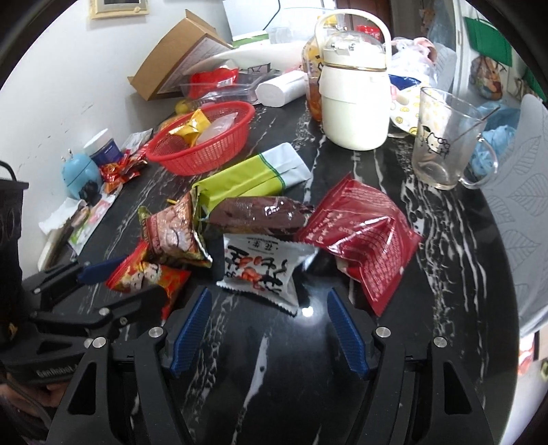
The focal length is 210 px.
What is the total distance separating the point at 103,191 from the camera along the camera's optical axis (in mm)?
337

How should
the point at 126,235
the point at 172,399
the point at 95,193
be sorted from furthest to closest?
the point at 95,193
the point at 126,235
the point at 172,399

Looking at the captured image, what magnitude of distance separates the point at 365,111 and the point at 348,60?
6.6 centimetres

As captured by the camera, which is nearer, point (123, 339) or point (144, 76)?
point (123, 339)

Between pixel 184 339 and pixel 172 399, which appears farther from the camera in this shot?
pixel 184 339

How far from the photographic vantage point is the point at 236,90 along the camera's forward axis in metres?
0.414

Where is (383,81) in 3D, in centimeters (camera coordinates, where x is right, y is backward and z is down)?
(13.1, -16.9, -17.5)

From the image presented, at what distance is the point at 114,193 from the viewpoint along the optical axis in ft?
1.040

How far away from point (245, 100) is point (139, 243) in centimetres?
42.8

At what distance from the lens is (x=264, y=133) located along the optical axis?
1.093ft

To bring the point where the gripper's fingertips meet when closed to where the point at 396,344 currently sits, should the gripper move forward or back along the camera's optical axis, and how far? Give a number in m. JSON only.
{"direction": "back", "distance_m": 0.065}

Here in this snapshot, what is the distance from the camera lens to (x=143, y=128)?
0.505 metres

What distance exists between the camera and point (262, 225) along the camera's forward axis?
12.2 cm

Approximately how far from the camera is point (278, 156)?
22.9 centimetres

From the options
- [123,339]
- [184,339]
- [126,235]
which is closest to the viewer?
[184,339]

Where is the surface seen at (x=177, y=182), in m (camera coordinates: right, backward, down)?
(-0.138, -0.291, -0.078)

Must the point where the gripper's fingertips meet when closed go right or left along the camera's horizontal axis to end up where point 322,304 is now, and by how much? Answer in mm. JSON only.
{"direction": "right", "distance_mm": 40}

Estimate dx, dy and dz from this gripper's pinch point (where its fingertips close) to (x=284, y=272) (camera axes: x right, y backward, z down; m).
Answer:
(0.008, -0.008, -0.011)

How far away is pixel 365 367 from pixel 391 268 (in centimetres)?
8.3

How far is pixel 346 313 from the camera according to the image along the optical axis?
0.294 ft

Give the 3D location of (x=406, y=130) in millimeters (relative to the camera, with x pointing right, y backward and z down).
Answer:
(216, -253, -164)

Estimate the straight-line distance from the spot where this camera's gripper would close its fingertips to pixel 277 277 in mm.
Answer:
13

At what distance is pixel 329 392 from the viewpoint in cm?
11.1

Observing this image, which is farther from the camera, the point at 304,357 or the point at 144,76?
the point at 144,76

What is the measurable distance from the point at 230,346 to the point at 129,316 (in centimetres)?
7.9

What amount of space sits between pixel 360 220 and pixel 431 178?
0.497 ft

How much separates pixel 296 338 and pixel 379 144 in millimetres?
258
